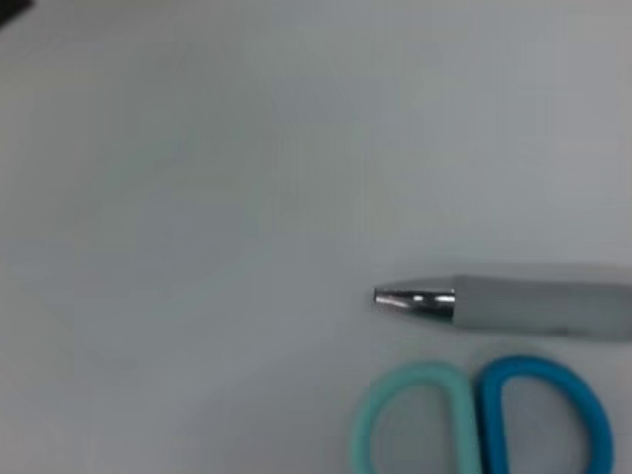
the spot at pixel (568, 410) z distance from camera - 197 millimeters
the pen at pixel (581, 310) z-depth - 193 millimeters
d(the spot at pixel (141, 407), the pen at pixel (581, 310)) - 93 millimeters
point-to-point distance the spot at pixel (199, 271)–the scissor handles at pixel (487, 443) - 69 millimeters
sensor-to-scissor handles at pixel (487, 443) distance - 191 millimeters
